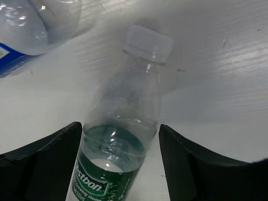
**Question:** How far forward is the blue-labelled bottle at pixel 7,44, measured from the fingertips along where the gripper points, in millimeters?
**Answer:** 13

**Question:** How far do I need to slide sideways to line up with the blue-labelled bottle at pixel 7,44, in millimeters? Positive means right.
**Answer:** -66

